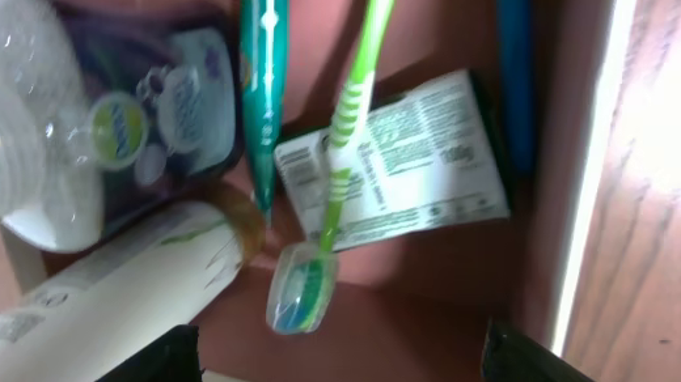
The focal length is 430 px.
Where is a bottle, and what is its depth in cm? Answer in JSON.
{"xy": [76, 104], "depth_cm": 11.6}
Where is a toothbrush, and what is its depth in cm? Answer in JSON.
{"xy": [307, 270], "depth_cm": 17.0}
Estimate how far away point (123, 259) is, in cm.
15.4
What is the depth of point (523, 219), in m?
0.180
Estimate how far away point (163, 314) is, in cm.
15.4
